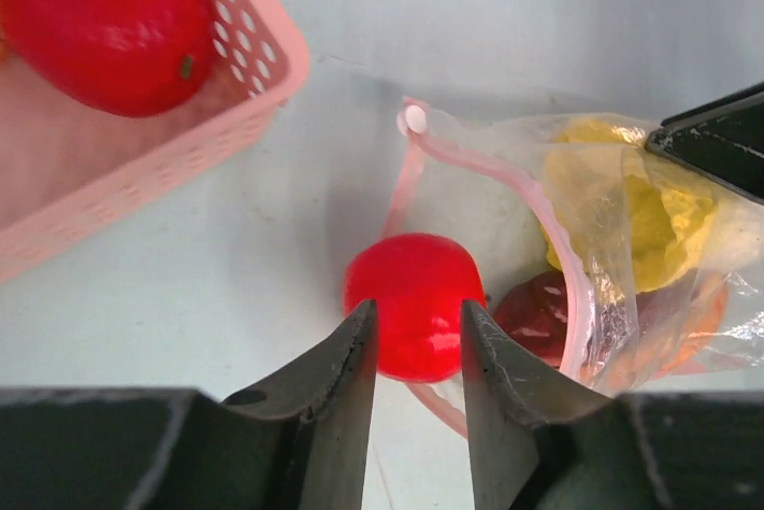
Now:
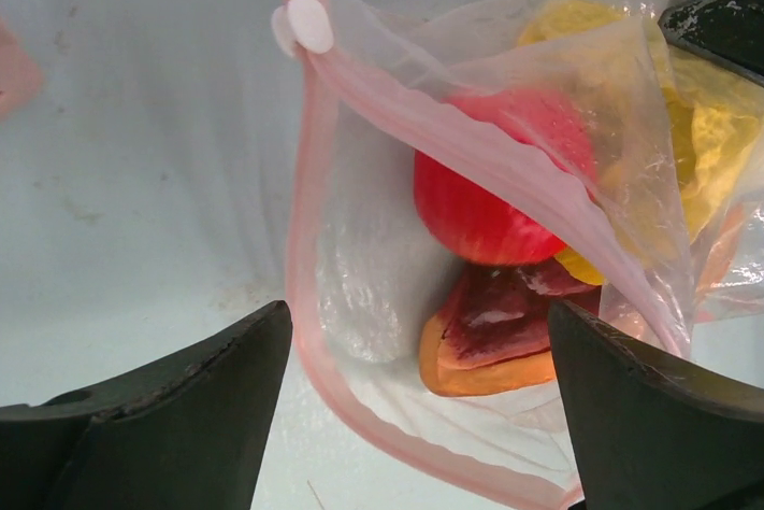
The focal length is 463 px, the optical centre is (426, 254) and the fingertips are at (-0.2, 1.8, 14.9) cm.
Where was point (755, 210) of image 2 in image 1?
[728, 275]
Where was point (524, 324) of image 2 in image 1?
[550, 342]
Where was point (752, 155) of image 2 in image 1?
[716, 227]
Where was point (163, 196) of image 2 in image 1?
[312, 212]
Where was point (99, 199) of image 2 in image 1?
[275, 208]
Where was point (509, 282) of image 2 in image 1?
[541, 308]
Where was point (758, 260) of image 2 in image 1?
[735, 317]
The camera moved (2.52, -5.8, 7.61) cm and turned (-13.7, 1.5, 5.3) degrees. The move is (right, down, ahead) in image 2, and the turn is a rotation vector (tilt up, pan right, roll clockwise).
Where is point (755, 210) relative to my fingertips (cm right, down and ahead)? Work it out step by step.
Same point in image 1: (728, 275)
Lens distortion: small
With the camera's turn undone = (728, 275) rotated by (13.7, -1.5, -5.3) degrees = (714, 136)
Parallax in y = 136 - 210 = -74 px
Pixels from centre = 136 - 254 = -118 px
Depth = (focal length × move down - pixels from centre × move ahead) / parallax = (463 × (-5.8) - (-118) × 7.61) / (-74) = (-2685.4 - (-897.98)) / (-74) = -1787.42 / (-74) = 24.2 cm
Right of the camera ≈ 17.4 cm
Down from the camera ≈ -2.3 cm
Offset = (right, down, depth) - fingertips = (17.4, -2.3, 24.2) - (-0.2, 1.8, 14.9) = (17.6, -4.1, 9.3) cm
If I closed now, would that point be between the fingertips? no
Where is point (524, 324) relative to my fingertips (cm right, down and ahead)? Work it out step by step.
Same point in image 1: (550, 342)
Lens distortion: small
With the camera's turn undone = (550, 342) rotated by (13.7, -1.5, -5.3) degrees = (538, 219)
Parallax in y = 219 - 324 = -105 px
Pixels from centre = 219 - 254 = -35 px
Depth = (focal length × move down - pixels from centre × move ahead) / parallax = (463 × (-5.8) - (-35) × 7.61) / (-105) = (-2685.4 - (-266.35)) / (-105) = -2419.05 / (-105) = 23.0 cm
Right of the camera = (x - centre x) × depth / focal length = (524 - 426) × 23.0 / 463 = 4.9 cm
Down from the camera = (y - centre y) × depth / focal length = (324 - 254) × 23.0 / 463 = 3.5 cm
Offset = (right, down, depth) - fingertips = (4.9, 3.5, 23.0) - (-0.2, 1.8, 14.9) = (5.1, 1.7, 8.1) cm
If I closed now, would that point be between the fingertips? no
